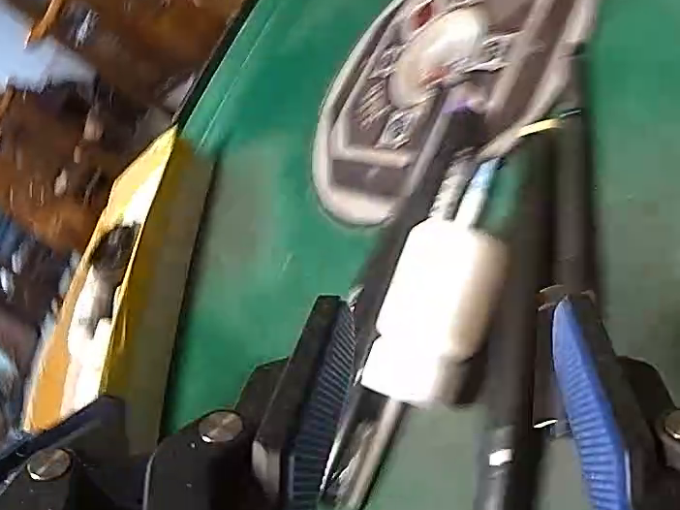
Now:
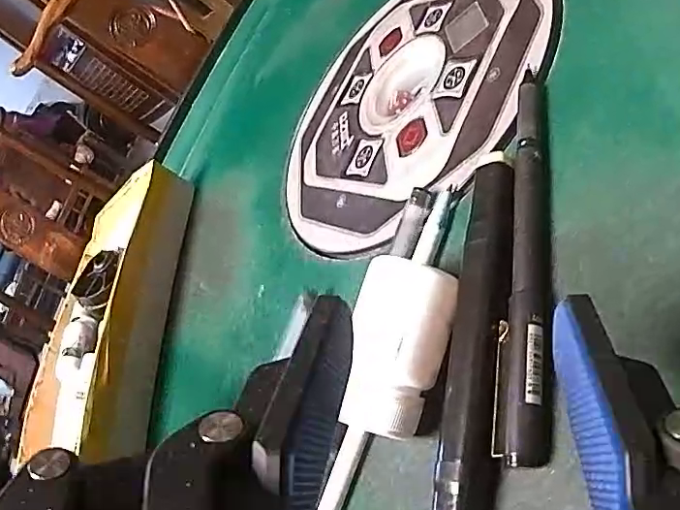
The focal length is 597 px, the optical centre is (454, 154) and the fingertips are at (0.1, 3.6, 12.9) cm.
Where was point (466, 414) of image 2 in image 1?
[508, 384]
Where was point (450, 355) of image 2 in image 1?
[495, 321]
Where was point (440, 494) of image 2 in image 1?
[482, 463]
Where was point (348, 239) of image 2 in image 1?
[381, 209]
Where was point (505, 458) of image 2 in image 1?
[549, 427]
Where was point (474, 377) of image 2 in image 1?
[516, 346]
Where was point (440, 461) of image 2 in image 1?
[483, 429]
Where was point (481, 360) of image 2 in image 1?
[523, 329]
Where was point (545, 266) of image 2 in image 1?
[589, 236]
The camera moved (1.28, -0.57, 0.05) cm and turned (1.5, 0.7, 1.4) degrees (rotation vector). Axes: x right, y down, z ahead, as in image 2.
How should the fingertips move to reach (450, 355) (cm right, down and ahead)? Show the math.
Same point in image 1: (495, 321)
Lens distortion: small
Without the rotation = (495, 321) rotated by (-1.5, -0.7, -1.4) degrees = (492, 337)
Disparity in x = 492 - 450 = 42 px
Pixels from centre = 492 - 454 = 38 px
Depth = (focal length × move right - pixels from centre × move ahead) / disparity = (597 × 1.28 - 38 × 0.05) / 42 = (764.16 - 1.9) / 42 = 762.26 / 42 = 18.1 cm
Right of the camera ≈ -0.1 cm
Down from the camera ≈ 6.3 cm
From the fingertips = (right, down, depth) - fingertips = (-0.1, 6.3, 18.1) - (0.1, 3.6, 12.9) = (-0.2, 2.7, 5.2) cm
Would the fingertips close on that exact spot? no
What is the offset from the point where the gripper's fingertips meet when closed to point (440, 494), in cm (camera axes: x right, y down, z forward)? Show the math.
Same point in image 1: (482, 463)
Lens distortion: too large to triangulate
Depth by eye ≈ 15.7 cm
Right of the camera ≈ -0.4 cm
Down from the camera ≈ 10.1 cm
From the fingertips = (right, down, depth) - fingertips = (-0.4, 10.1, 15.7) - (0.1, 3.6, 12.9) = (-0.5, 6.5, 2.8) cm
Would the fingertips close on that exact spot? no
